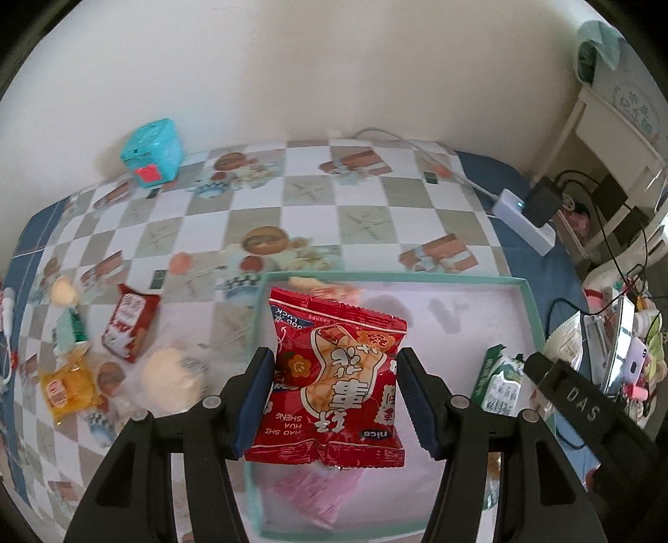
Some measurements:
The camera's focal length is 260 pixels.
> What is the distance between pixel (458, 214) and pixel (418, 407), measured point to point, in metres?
0.307
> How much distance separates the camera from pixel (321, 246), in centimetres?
27.5
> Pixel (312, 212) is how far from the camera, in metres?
0.297
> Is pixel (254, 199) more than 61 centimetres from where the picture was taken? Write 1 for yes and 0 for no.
0
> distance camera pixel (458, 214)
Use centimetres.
31.3
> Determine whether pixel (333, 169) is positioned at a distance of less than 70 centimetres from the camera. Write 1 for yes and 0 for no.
1
